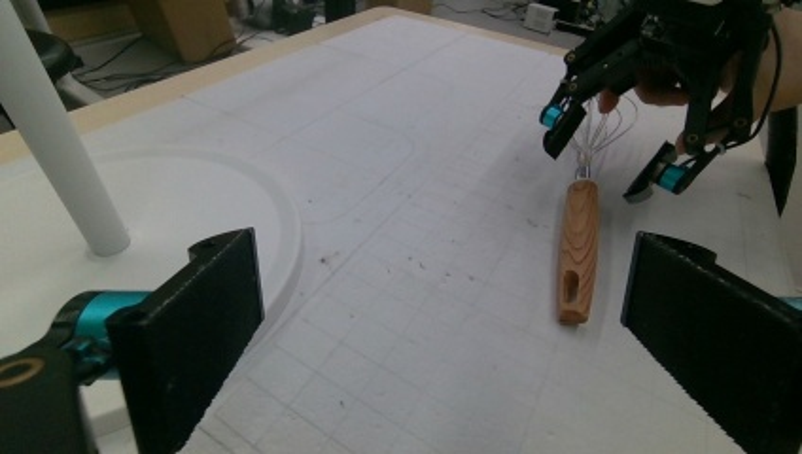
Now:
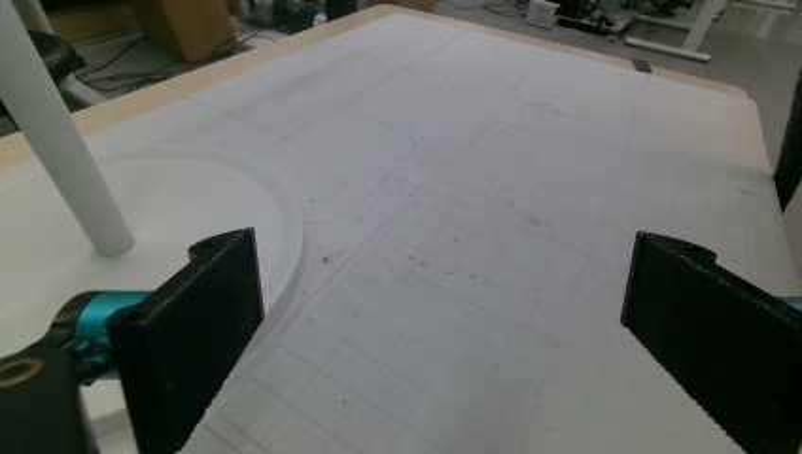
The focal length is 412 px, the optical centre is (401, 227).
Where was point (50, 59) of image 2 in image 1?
[47, 58]
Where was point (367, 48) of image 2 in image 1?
[366, 49]
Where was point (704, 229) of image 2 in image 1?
[702, 232]
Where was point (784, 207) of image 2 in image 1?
[780, 210]
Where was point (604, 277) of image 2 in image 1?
[602, 279]
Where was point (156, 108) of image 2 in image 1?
[153, 108]
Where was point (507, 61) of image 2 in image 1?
[506, 64]
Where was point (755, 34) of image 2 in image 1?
hidden
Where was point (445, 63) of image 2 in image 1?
[444, 65]
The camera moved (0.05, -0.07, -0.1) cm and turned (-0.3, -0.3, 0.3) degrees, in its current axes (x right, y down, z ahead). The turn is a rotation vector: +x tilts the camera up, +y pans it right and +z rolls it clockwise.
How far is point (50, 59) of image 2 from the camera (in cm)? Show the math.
Same point in image 1: (47, 58)
Lens distortion: small
With the camera's turn undone = (47, 58) rotated by (0.3, 0.3, -0.3) degrees = (49, 58)
Parallax in x = 49 - 50 = -1 px, too small to triangulate
Depth ≈ 95.7 cm
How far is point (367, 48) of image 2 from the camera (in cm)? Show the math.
Same point in image 1: (366, 49)
Lens distortion: small
With the camera's turn undone = (366, 49) rotated by (0.3, 0.3, -0.3) degrees = (367, 47)
Parallax in y = 47 - 48 = -1 px, too small to triangulate
Depth ≈ 52.8 cm
